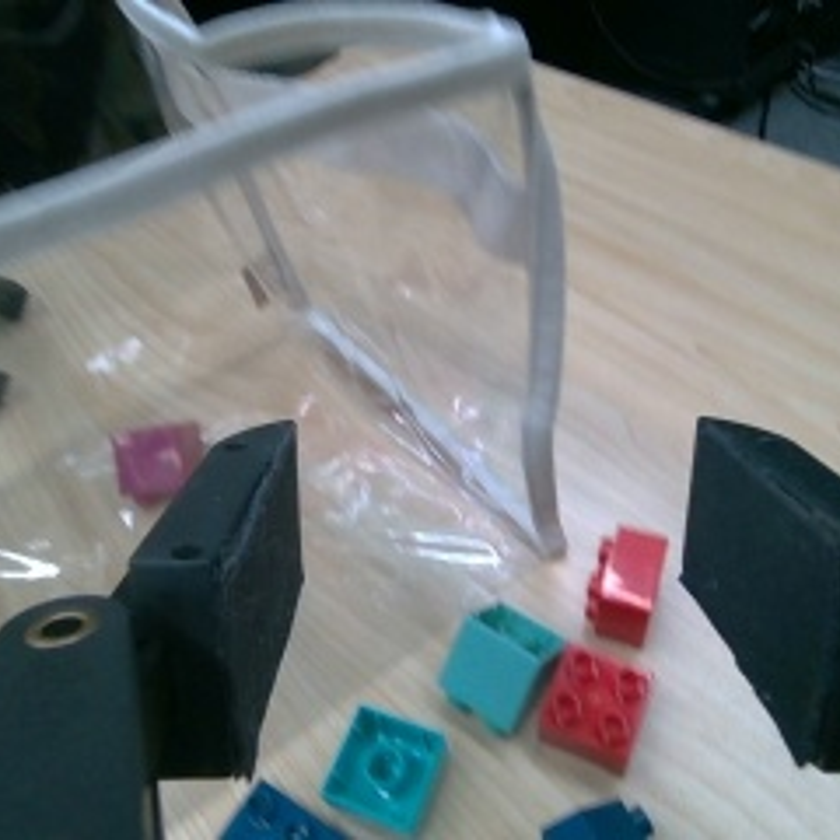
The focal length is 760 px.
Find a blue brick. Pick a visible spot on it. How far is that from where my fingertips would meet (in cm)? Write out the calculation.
Where the fingertips would meet: pixel (489, 465), depth ~ 11.2 cm
Blue brick: pixel (505, 652), depth ~ 25.9 cm
Forward = object depth - fingertip depth = 25.9 - 11.2 = 14.7 cm
Right of the fingertips ~ 1.7 cm
Down from the fingertips ~ 7.3 cm
Distance = sqrt(forward**2 + right**2 + down**2) = sqrt(14.7**2 + 1.7**2 + 7.3**2) = 16.5 cm
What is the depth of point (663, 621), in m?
0.290
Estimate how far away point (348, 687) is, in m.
0.287
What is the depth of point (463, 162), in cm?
21.0
